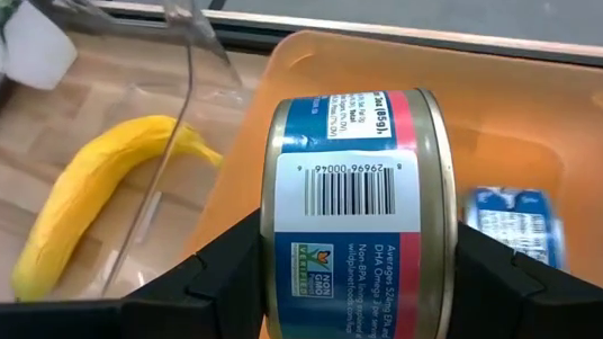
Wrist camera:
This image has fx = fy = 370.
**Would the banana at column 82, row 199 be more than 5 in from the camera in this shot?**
Yes

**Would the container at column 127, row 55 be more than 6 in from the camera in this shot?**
Yes

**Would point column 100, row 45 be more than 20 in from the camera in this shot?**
No

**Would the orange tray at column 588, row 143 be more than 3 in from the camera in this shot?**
Yes

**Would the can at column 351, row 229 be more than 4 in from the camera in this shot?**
No

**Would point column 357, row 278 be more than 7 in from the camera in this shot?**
No

